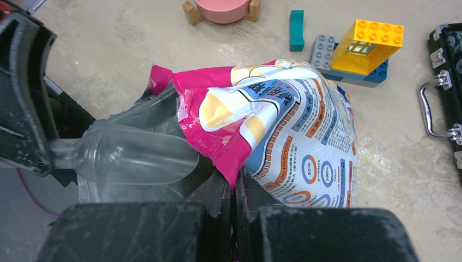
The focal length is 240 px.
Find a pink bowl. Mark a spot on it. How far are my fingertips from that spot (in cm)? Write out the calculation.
Where the fingertips would meet: at (232, 176), depth ≈ 14.8 cm
Pink bowl: at (222, 11), depth ≈ 43.6 cm
Ahead = object depth - fingertip depth = 43.6 - 14.8 = 28.8 cm
Right of the fingertips ≈ -2.3 cm
Down from the fingertips ≈ -25.4 cm
Distance = sqrt(ahead^2 + right^2 + down^2) = sqrt(28.8^2 + (-2.3)^2 + (-25.4)^2) = 38.5 cm
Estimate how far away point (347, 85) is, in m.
0.45
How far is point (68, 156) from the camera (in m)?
0.21
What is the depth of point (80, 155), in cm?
21.2
